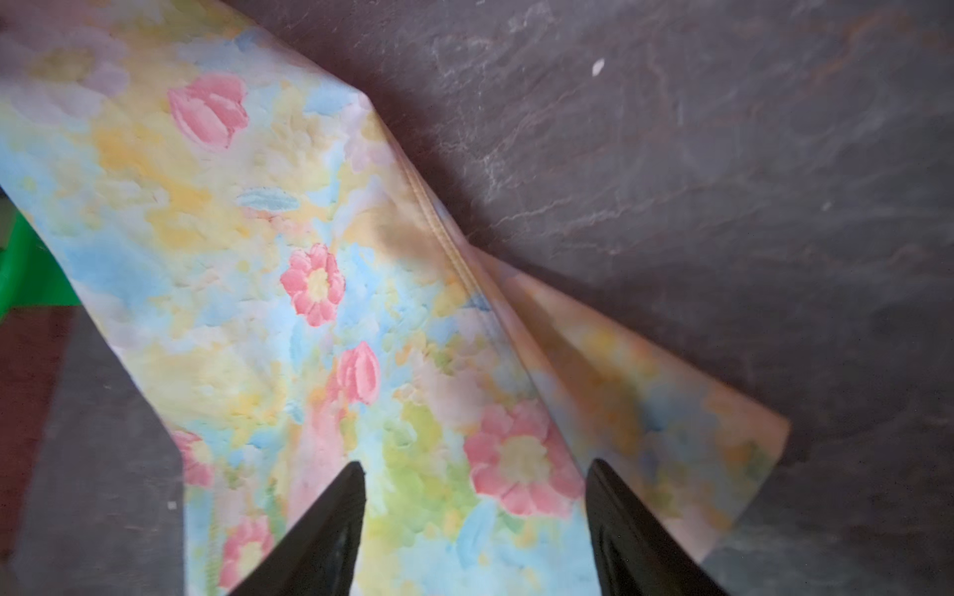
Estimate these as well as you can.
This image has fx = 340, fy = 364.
[INFO] the cloth located at (316,334) depth along approach from the fingertips (cm): 10.8
[INFO] the cloth located at (316,334) L/R of the gripper: left
